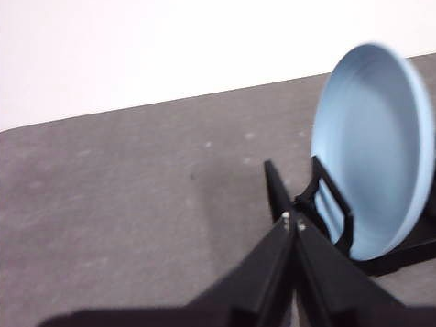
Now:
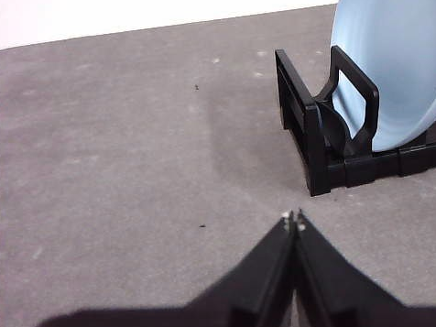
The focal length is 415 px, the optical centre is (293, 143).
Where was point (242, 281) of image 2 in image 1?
on the gripper
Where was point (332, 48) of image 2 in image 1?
[314, 154]
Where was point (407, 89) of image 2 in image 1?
[378, 201]
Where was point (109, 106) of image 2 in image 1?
[113, 200]
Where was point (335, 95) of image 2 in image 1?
[317, 197]
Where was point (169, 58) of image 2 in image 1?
[165, 142]
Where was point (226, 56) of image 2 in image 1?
[218, 139]
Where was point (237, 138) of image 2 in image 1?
[232, 235]
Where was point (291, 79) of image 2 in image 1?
[280, 195]
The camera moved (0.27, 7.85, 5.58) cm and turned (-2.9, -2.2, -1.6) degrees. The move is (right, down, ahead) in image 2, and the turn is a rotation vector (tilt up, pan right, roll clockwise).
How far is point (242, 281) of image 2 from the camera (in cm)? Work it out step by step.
In image 1: it moves with the camera, so can't triangulate
Estimated depth ≈ 8.8 cm
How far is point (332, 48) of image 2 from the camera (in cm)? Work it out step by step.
In image 1: (314, 154)
Lens distortion: small
Corrected for the turn = (314, 154) rotated by (2.9, 2.2, 1.6) degrees = (330, 134)
Shift in y = 134 - 48 = 86 px
Pixels from centre = 134 - 143 = -9 px
Depth = (focal length · move down - pixels from centre · move ahead) / shift = (415 · 7.85 - (-9) · 5.58) / 86 = (3257.75 - (-50.22)) / 86 = 3307.97 / 86 = 38.5 cm
